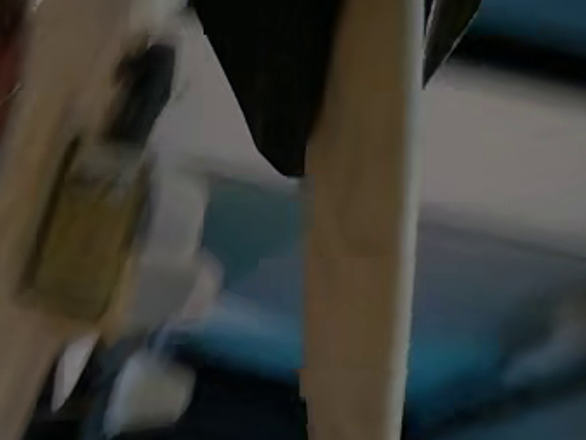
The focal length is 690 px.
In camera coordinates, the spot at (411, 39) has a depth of 2.4 in.
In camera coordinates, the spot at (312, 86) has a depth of 3.0 in.
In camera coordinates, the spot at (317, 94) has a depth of 3.1 in.
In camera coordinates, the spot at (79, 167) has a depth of 21.9 in.
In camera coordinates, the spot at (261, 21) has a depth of 2.7 in.
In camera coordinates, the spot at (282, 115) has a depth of 3.1 in.
